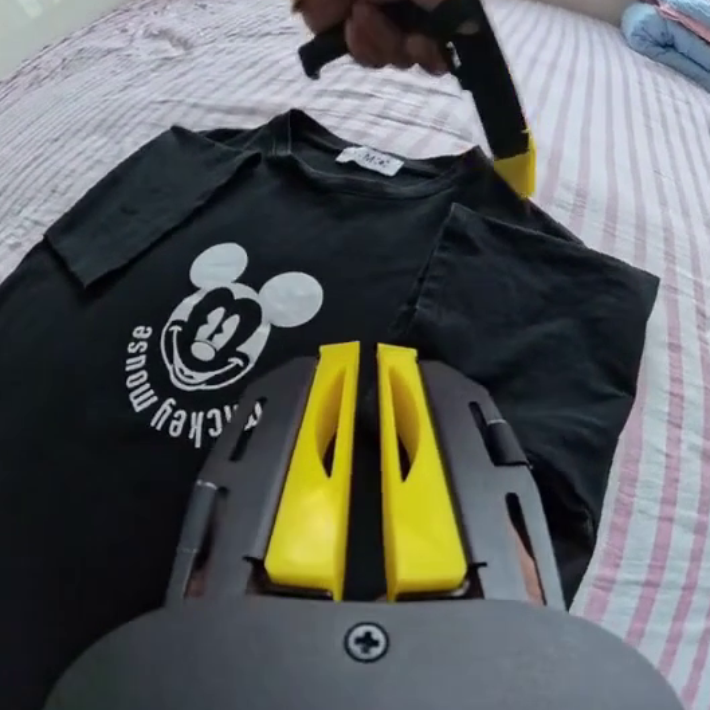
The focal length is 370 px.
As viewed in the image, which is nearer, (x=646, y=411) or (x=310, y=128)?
(x=646, y=411)

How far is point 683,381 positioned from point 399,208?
330 millimetres

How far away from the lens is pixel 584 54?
2.070ft

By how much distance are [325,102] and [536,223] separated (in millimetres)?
374

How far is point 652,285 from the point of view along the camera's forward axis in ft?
0.97

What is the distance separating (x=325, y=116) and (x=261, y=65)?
0.30 m

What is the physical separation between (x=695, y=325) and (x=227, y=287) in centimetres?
47.8

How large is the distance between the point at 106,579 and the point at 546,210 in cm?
54.8

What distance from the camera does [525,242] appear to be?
33.4cm

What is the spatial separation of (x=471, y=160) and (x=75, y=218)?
19.70 inches

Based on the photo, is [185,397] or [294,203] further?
[294,203]

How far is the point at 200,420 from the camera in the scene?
0.27 metres

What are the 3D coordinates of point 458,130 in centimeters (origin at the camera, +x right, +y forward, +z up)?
(13.8, 44.6, 30.5)

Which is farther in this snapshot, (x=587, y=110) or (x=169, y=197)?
(x=587, y=110)

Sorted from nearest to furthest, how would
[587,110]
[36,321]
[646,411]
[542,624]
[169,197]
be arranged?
[542,624], [646,411], [36,321], [169,197], [587,110]

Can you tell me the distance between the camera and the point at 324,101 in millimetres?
503

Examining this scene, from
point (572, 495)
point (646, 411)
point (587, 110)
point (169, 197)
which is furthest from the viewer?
point (587, 110)

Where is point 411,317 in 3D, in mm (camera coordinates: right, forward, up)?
(46, 303, 31)

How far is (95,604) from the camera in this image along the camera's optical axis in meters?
0.21

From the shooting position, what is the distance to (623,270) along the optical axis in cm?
30.4

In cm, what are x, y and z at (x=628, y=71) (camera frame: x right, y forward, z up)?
(64.9, 59.4, 68.0)

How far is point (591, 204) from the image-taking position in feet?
1.24

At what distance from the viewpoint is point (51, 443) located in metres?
0.27
